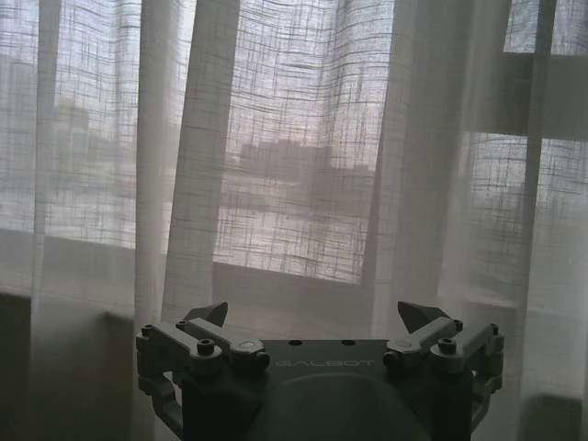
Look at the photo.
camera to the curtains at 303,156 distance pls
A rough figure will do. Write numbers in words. fifty centimetres
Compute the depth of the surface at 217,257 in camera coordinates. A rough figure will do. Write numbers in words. forty-eight centimetres
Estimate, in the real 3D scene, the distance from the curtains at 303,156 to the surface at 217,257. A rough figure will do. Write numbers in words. eighteen centimetres
